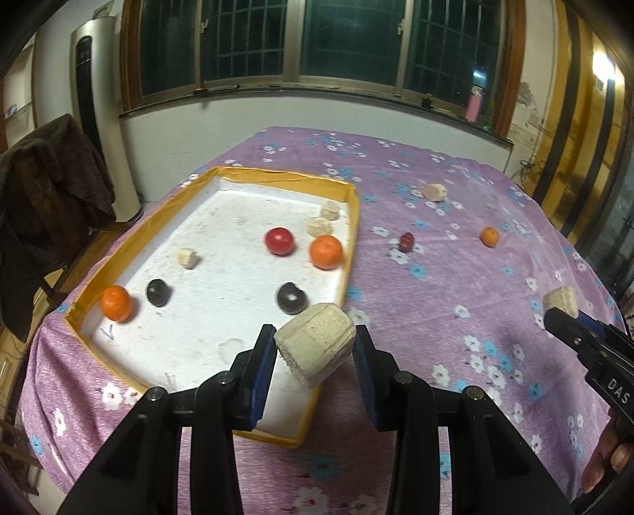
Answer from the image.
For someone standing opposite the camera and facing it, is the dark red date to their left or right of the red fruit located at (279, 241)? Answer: left
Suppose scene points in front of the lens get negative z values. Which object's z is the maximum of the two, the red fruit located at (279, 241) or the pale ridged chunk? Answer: the pale ridged chunk
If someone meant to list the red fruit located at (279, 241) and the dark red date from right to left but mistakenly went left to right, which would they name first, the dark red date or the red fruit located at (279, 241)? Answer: the red fruit
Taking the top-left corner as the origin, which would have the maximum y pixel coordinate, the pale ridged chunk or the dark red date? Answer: the pale ridged chunk
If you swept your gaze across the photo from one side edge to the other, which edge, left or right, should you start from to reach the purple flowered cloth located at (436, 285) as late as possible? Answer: left
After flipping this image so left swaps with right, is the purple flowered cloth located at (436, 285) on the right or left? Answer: left
